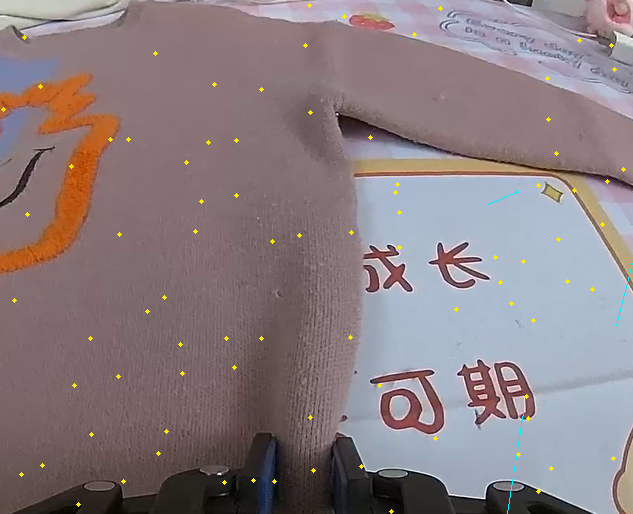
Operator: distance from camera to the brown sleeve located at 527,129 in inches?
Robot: Somewhere near 12.0in.
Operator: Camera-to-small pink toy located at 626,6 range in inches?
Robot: Close to 17.0in.
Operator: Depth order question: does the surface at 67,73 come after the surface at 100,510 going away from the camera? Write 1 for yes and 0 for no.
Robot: 1
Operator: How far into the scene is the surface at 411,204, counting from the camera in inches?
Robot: 10.0in or so.
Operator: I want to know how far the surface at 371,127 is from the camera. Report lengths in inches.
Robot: Maybe 11.8in.
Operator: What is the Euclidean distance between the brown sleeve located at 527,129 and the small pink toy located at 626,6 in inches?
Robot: They're about 11.5in apart.
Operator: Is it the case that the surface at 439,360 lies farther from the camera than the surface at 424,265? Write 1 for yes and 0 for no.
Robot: 0
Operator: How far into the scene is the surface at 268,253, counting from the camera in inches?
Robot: 8.4in.
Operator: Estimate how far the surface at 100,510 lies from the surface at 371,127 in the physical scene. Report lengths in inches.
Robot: I get 10.3in.
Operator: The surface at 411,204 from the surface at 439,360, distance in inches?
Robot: Somewhere around 3.5in.
